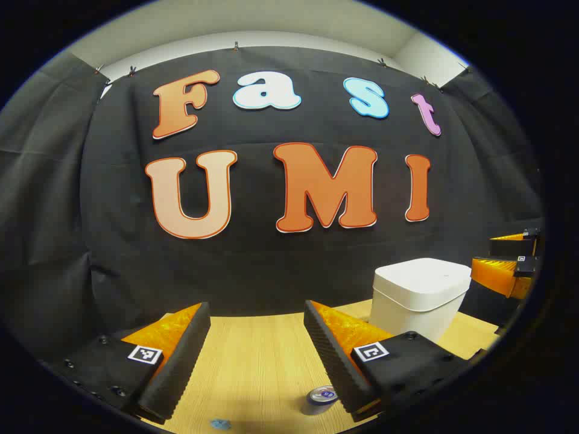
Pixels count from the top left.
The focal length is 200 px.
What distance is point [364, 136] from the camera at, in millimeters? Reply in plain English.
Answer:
Approximately 607 mm.
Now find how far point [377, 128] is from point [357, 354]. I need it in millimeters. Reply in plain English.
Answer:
That's roughly 765 mm.
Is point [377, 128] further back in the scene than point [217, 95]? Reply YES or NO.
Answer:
YES.
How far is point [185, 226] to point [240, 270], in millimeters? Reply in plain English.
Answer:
About 240 mm.
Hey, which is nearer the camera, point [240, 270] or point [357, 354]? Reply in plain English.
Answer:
Closer: point [357, 354]
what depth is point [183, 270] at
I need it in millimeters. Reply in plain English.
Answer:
Somewhere near 546 mm.
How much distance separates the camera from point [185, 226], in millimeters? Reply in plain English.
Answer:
540 mm or so.
